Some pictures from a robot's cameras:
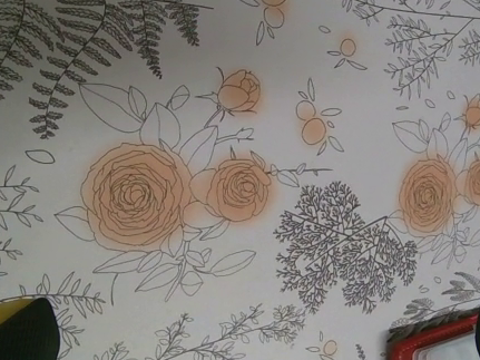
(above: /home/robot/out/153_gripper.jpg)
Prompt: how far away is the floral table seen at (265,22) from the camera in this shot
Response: 17.7 cm.

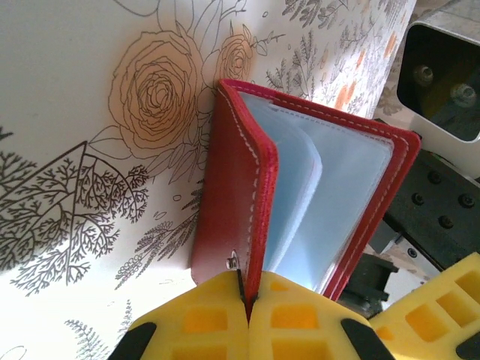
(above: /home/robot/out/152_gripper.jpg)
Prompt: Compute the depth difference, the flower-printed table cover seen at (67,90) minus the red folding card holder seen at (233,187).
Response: -2.6 cm.

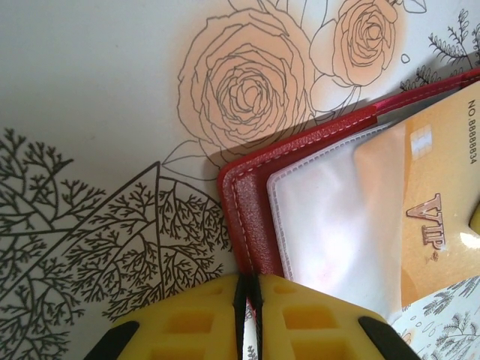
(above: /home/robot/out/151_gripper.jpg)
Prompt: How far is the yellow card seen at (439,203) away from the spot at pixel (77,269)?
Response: 12.4 cm.

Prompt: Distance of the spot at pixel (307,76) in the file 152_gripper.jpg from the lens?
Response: 20.2 cm.

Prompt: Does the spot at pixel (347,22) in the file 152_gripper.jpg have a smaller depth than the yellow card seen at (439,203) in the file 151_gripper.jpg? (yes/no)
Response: No.

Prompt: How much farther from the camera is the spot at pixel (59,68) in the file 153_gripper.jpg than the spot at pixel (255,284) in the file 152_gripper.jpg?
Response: 7.2 cm.

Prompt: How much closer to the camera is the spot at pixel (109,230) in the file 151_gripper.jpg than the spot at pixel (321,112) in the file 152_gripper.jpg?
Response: 4.3 cm.

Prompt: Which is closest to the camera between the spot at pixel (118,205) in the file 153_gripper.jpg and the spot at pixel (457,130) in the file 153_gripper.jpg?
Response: The spot at pixel (118,205) in the file 153_gripper.jpg.

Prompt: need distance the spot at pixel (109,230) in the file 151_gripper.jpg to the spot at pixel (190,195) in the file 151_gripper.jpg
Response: 2.1 cm.

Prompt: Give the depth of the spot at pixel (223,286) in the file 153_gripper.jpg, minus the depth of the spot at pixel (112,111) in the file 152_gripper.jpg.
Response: 10.0 cm.

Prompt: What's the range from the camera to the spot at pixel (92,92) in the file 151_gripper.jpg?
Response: 5.8 cm.

